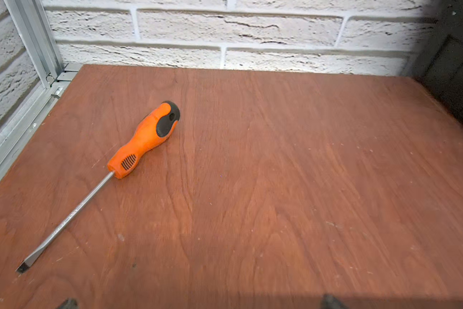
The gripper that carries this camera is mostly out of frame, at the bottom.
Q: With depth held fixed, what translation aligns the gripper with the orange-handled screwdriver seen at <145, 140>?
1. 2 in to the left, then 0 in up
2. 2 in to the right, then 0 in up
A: 1
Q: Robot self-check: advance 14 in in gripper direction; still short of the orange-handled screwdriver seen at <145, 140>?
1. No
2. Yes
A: 1
